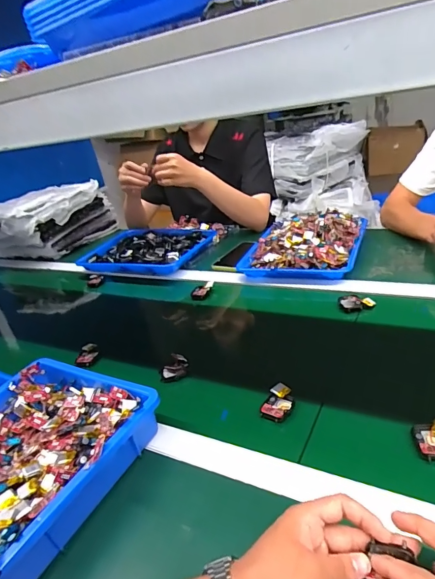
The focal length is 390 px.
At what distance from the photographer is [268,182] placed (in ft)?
3.768

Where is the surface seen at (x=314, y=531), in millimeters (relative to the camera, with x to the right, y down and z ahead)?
(79, 196, 307)

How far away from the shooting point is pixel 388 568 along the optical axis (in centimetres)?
27.4

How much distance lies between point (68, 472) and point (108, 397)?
0.383 feet

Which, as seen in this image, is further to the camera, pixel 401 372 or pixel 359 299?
pixel 359 299

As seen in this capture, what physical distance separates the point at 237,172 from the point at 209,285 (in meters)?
0.430

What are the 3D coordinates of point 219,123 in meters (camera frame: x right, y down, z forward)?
(0.006, -0.469, 1.142)

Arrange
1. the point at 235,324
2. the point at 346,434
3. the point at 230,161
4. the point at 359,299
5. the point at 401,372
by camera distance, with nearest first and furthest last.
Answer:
1. the point at 346,434
2. the point at 401,372
3. the point at 359,299
4. the point at 230,161
5. the point at 235,324

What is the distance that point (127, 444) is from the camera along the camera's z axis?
1.466 feet

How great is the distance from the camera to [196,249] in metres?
0.976

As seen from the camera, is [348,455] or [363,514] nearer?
[363,514]

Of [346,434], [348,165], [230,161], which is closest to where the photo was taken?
[346,434]

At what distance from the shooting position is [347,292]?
0.711 m

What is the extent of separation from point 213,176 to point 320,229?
301mm

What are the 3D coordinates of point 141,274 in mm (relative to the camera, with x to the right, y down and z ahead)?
(-178, -36, 941)

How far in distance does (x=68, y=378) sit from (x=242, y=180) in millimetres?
745

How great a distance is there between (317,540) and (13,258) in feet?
4.040

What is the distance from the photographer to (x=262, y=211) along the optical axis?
1.067 metres

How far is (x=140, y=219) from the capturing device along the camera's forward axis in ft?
3.929

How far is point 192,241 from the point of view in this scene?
1.009m

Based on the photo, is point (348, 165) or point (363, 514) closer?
point (363, 514)

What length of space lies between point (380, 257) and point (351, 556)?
24.93 inches

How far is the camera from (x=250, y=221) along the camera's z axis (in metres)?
1.062
